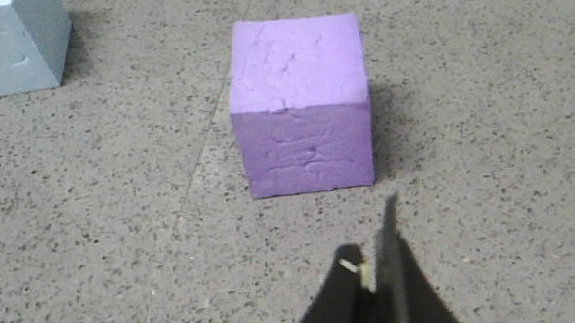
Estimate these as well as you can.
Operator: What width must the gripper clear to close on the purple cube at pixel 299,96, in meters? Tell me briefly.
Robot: The purple cube at pixel 299,96 measures 0.056 m across.
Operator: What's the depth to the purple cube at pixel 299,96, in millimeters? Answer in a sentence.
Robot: The distance from the camera to the purple cube at pixel 299,96 is 252 mm.
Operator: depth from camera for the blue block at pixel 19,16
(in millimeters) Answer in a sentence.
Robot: Along the camera's viewing axis, the blue block at pixel 19,16 is 313 mm out.
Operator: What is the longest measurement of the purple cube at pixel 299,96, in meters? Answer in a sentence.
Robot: In the real world, the longest dimension of the purple cube at pixel 299,96 is about 0.080 m.
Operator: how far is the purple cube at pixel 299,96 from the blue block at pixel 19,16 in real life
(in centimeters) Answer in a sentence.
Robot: The straight-line distance between the blue block at pixel 19,16 and the purple cube at pixel 299,96 is 16.7 cm.
